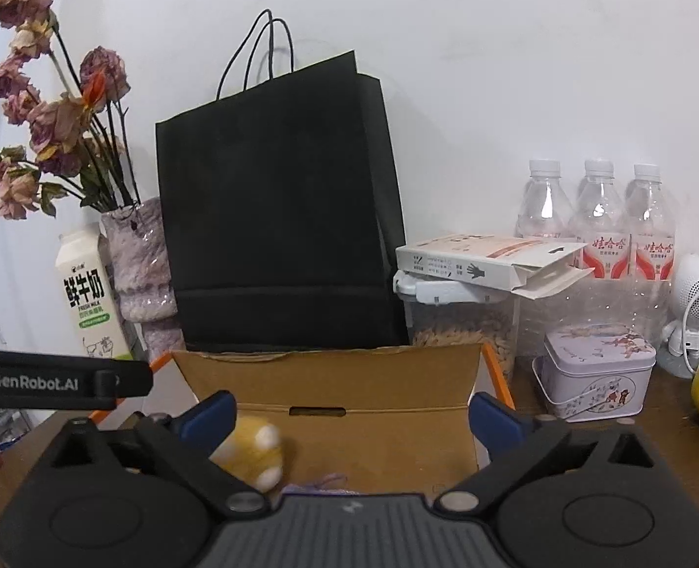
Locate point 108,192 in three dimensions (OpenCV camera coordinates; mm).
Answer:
(-310, -123, 386)

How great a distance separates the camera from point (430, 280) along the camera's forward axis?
309mm

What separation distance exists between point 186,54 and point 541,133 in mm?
483

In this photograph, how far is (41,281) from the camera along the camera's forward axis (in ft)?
2.316

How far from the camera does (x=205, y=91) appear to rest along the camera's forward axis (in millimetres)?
429

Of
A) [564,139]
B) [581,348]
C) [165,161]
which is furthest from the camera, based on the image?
[165,161]

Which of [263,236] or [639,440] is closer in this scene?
[639,440]

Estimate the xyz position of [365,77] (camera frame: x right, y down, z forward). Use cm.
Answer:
(1.3, -18.2, 28.4)

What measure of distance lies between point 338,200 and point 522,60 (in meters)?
0.261

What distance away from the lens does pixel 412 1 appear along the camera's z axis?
32.2cm

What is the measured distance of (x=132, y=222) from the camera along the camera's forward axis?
37.0 cm

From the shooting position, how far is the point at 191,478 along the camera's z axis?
5.9cm

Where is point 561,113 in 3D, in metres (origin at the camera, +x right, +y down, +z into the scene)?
(0.226, -0.188, 0.314)

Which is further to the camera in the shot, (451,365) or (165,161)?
(165,161)

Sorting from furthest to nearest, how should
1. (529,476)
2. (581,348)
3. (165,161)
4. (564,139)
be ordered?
1. (165,161)
2. (564,139)
3. (581,348)
4. (529,476)

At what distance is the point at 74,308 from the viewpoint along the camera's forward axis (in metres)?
0.393

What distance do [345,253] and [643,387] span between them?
0.995 ft

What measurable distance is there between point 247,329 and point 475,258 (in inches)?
9.43

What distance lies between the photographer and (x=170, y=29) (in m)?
0.411

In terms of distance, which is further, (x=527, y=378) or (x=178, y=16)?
(x=178, y=16)

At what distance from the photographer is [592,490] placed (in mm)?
48

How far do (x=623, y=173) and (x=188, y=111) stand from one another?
0.476m

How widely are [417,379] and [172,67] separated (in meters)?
0.540
